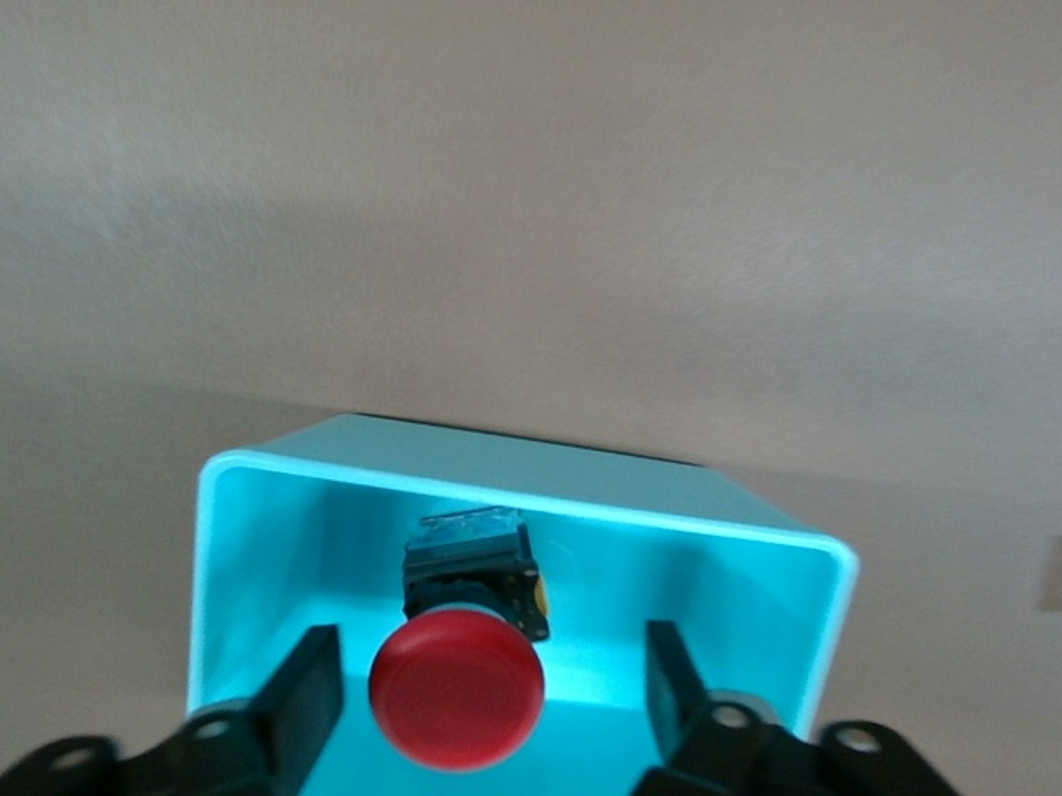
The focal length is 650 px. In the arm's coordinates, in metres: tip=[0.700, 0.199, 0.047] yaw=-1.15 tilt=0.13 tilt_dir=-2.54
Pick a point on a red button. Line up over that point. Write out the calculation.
Red button: pixel (455, 687)
Going straight down, the gripper lands at: (495, 648)
Offset right in the image: about -0.008 m
Offset up in the image: about 0.001 m
Image right, in the arm's axes = (cos(yaw), sin(yaw)) = (cos(-1.15), sin(-1.15)) = (0.408, -0.913)
Image up, in the arm's axes = (-sin(yaw), cos(yaw)) = (0.913, 0.408)
Move = offset right * image right + offset up * image up = -0.008 * (0.408, -0.913) + 0.001 * (0.913, 0.408) = (-0.002, 0.008) m
New position = tip + move = (0.700, 0.199) + (-0.002, 0.008) = (0.698, 0.207) m
Distance to move = sqrt((-0.002)^2 + 0.008^2) = 0.008 m
Lined up before moving (within 0.02 m)? 0.008 < 0.02, so yes
